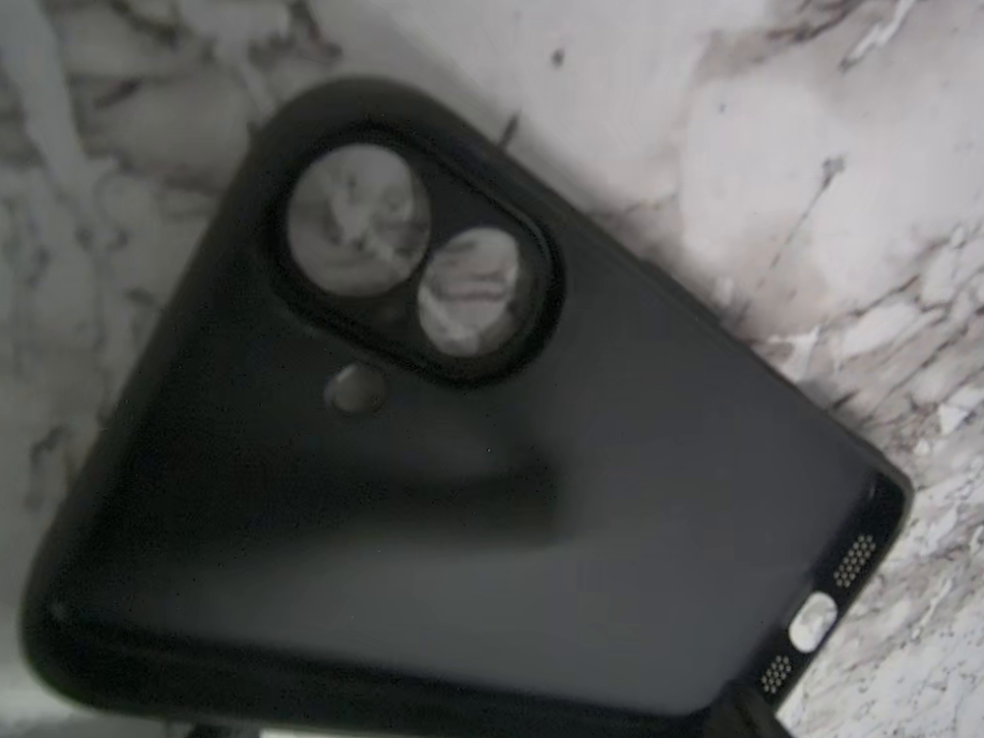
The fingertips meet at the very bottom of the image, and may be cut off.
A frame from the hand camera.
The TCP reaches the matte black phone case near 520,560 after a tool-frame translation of 0.008 metres right, 0.011 metres up and 0.020 metres forward.
